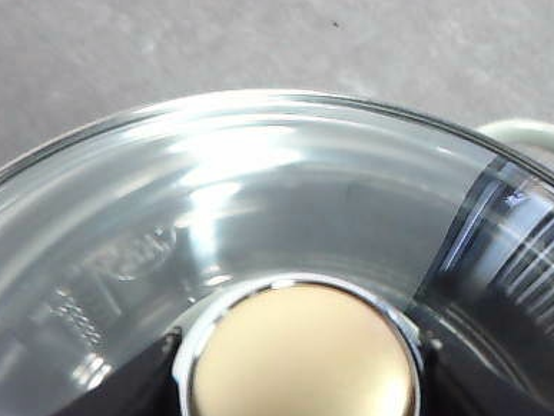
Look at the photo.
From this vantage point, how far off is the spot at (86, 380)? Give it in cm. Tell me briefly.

Around 20.8 centimetres.

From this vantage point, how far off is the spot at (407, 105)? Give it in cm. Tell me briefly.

Around 39.4 centimetres.

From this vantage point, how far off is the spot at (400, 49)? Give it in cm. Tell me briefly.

Around 41.6 centimetres.

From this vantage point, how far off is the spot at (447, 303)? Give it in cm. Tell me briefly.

Around 23.4 centimetres.

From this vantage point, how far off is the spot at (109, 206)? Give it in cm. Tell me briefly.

Around 20.5 centimetres.

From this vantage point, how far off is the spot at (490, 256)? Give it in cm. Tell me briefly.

Around 22.0 centimetres.

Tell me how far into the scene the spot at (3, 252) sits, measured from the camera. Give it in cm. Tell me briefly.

It's 19.3 centimetres away.

